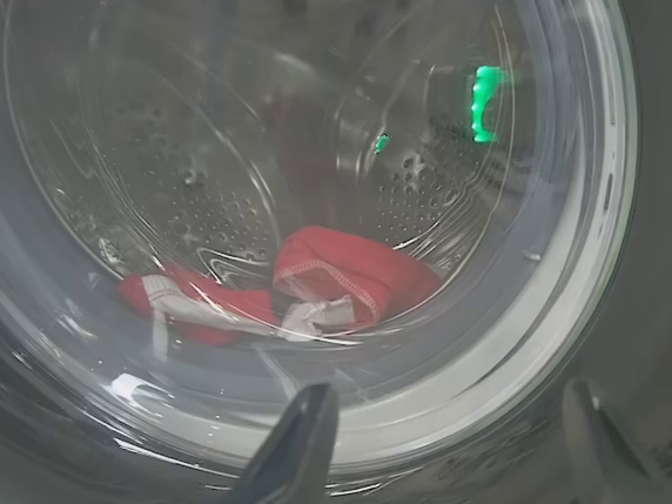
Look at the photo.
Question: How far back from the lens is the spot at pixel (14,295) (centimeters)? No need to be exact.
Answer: 34 cm.

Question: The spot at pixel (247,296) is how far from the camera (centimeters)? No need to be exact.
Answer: 41 cm.

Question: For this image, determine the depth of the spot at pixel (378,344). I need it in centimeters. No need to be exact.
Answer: 38 cm.

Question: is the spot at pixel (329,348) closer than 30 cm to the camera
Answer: No.

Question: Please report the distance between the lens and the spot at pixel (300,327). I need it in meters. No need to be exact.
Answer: 0.41 m.

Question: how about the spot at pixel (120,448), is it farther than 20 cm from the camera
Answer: Yes.

